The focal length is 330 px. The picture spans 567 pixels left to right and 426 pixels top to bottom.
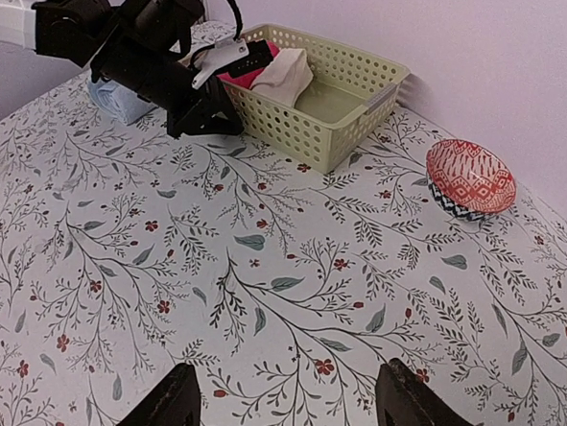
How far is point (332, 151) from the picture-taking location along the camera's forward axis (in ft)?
1.20

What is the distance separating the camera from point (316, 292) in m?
0.31

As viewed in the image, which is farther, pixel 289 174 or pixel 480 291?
pixel 289 174

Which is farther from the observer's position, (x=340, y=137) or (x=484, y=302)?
(x=340, y=137)

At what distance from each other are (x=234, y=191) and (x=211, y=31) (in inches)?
22.32

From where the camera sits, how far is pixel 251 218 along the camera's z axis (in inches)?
14.35

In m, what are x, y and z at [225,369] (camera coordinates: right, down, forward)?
(-0.051, 0.138, 0.262)

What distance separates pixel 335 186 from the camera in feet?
1.29

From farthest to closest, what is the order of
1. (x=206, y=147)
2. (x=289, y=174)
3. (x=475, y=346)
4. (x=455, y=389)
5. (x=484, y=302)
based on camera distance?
(x=206, y=147)
(x=289, y=174)
(x=484, y=302)
(x=475, y=346)
(x=455, y=389)

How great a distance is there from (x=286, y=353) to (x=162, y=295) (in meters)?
0.14

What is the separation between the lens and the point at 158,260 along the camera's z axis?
332 mm

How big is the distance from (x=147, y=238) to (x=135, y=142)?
0.19 metres

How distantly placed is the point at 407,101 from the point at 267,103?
0.26 m

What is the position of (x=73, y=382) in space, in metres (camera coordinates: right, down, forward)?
(-0.205, 0.166, 0.244)

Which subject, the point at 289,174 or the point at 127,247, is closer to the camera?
the point at 127,247

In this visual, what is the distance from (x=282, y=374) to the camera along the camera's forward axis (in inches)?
10.23

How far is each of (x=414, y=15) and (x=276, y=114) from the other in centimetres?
26.0

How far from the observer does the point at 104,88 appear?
484 mm

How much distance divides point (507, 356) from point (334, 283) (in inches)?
7.82

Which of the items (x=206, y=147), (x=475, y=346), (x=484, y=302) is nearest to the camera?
(x=475, y=346)

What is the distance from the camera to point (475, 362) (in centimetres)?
25.4

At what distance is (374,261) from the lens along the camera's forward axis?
328 millimetres

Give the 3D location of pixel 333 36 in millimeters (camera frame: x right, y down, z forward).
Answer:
(91, -321, 533)
